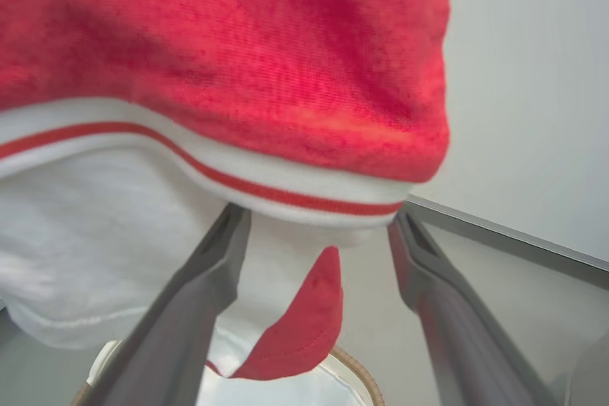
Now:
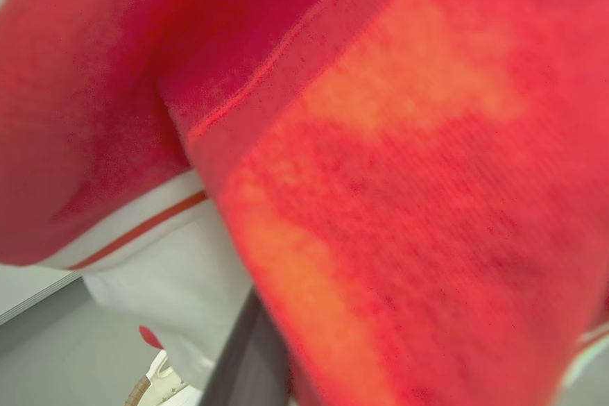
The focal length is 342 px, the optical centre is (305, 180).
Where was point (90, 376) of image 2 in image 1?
[41, 402]
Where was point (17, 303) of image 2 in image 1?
out of view
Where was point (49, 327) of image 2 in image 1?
out of view
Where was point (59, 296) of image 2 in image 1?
out of view
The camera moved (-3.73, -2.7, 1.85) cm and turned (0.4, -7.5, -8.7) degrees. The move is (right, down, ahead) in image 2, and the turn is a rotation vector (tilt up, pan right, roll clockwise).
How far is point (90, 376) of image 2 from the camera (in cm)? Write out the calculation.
Same point in image 1: (41, 402)
Lens distortion: too large to triangulate
Depth by eye ≈ 49.5 cm
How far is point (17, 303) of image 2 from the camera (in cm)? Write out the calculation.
Same point in image 1: out of view, so can't triangulate
Depth by eye ≈ 50.4 cm
